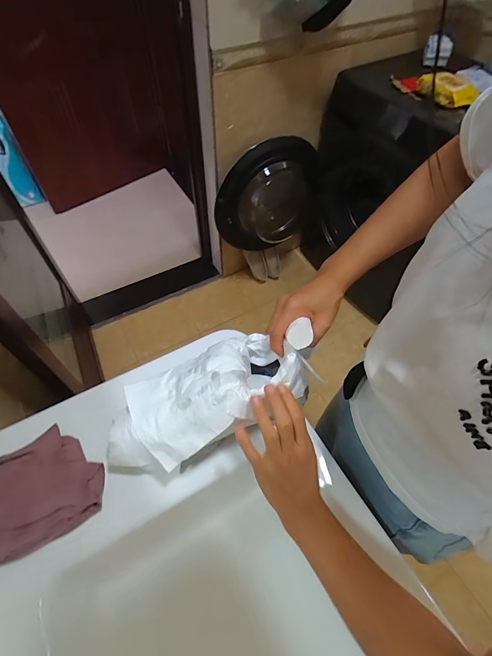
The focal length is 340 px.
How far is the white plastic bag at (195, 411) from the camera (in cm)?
43.9
